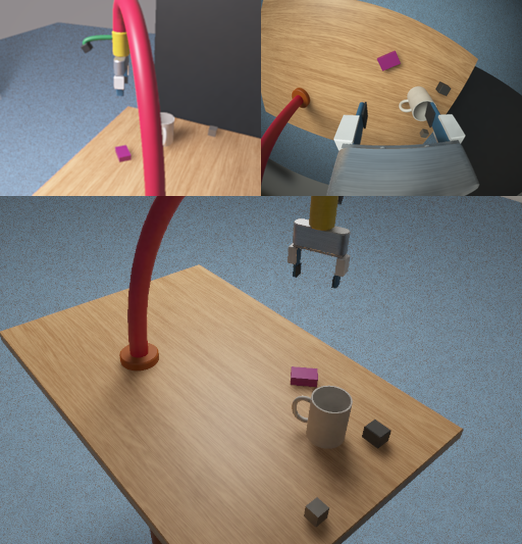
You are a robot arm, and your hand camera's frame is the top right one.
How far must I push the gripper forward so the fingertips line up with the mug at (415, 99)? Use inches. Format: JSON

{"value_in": 7.4}

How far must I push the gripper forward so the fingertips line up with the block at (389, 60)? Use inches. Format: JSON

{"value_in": 9.3}

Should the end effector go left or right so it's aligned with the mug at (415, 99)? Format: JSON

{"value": "right"}

